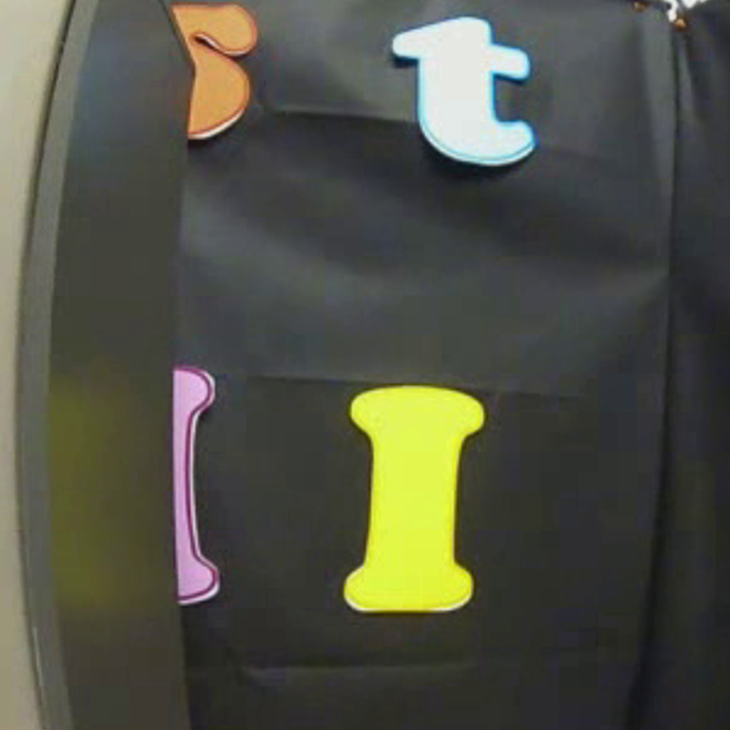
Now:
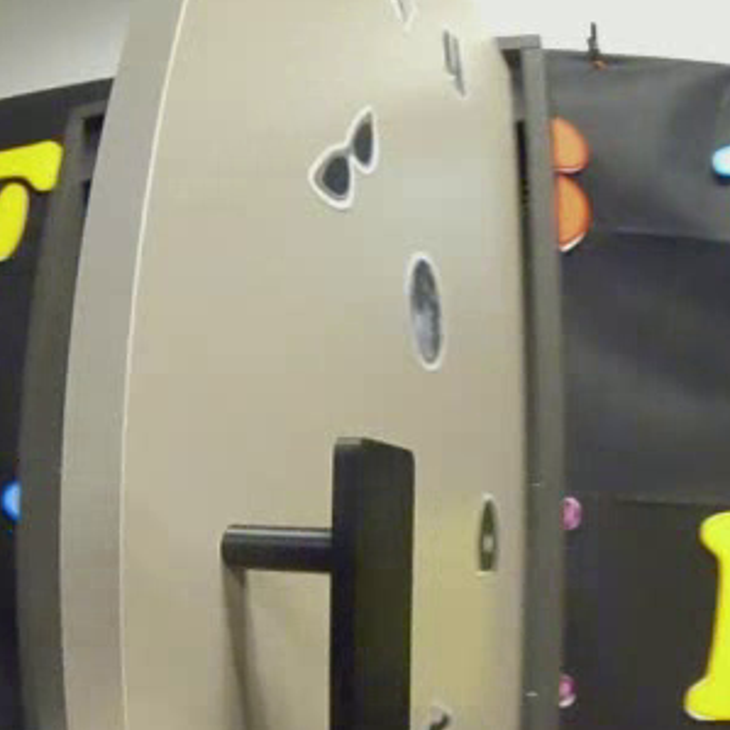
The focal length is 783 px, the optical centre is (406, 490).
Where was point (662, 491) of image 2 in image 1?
[307, 368]
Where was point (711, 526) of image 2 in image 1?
[362, 404]
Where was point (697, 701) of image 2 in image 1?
[355, 591]
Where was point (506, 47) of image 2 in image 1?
out of view
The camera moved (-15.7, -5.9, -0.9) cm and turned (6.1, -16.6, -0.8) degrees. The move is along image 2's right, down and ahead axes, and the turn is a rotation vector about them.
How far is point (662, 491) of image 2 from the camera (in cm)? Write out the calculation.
Same point in image 1: (307, 368)
Lens distortion: too large to triangulate
Depth by eye ≈ 89.2 cm
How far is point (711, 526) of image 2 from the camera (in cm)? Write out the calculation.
Same point in image 1: (362, 404)
Lens distortion: too large to triangulate
Depth by eye ≈ 88.5 cm
